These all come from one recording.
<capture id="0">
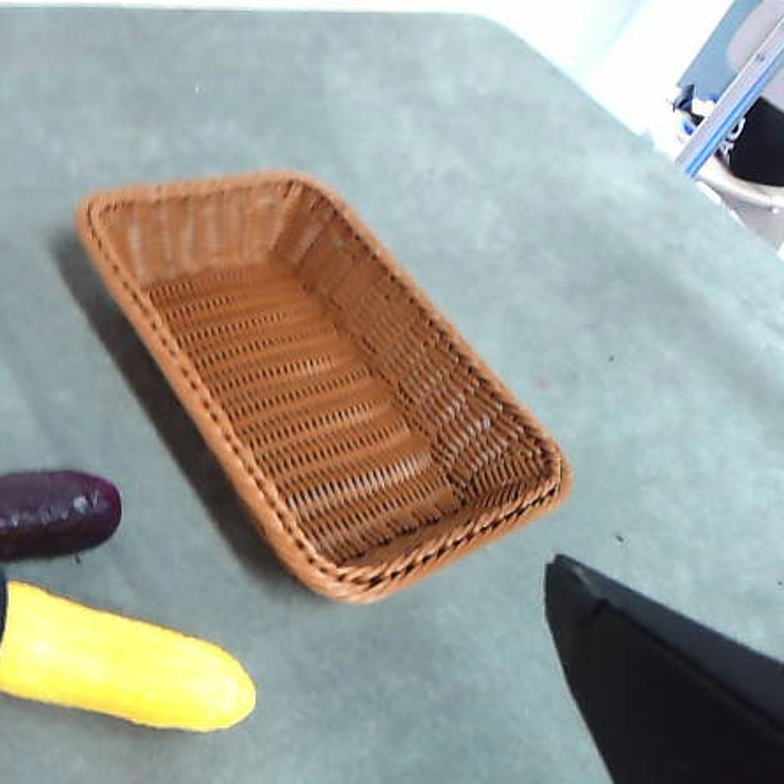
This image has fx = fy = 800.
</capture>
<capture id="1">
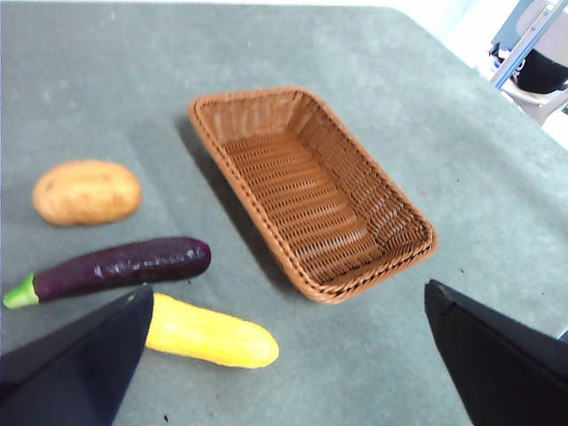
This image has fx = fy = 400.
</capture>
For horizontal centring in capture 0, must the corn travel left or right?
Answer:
right
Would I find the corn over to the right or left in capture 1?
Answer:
left
